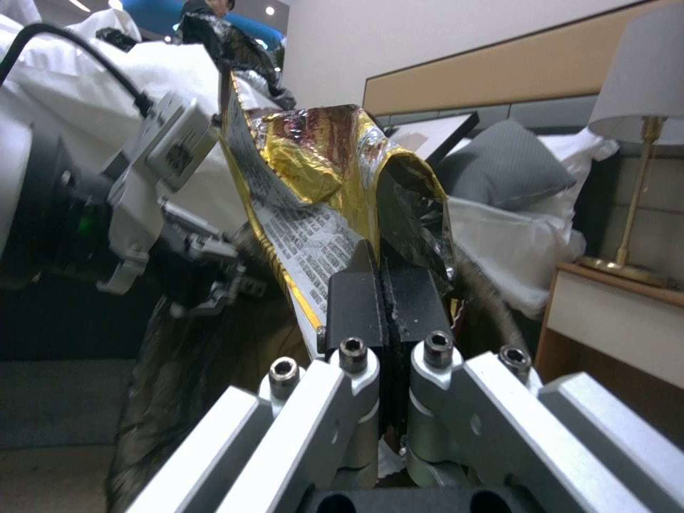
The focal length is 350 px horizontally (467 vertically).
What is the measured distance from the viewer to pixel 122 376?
1.919ft

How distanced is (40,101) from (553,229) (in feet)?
3.940

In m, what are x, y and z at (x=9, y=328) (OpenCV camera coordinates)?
(-0.484, 0.078, 0.497)

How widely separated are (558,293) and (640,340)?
0.215 m

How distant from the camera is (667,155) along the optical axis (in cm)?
105.6

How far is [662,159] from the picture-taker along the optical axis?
1.063 meters

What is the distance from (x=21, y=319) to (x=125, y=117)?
284 millimetres

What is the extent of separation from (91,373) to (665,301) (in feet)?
3.887

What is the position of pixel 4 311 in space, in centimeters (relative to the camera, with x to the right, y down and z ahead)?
(-48.5, 5.9, 49.0)

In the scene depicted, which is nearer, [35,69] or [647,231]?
[35,69]

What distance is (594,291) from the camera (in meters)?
0.929

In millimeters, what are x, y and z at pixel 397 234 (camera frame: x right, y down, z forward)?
(22, -7, 140)

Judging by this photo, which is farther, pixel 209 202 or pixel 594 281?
pixel 594 281

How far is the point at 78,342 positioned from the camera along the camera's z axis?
54.2 centimetres

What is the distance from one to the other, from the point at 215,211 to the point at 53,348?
0.291 meters

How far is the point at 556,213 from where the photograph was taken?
42.89 inches

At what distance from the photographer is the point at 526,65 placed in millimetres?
1588

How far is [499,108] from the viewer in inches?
66.54

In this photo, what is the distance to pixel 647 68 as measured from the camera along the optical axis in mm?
937

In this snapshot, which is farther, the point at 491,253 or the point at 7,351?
the point at 491,253

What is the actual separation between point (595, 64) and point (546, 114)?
0.204 m
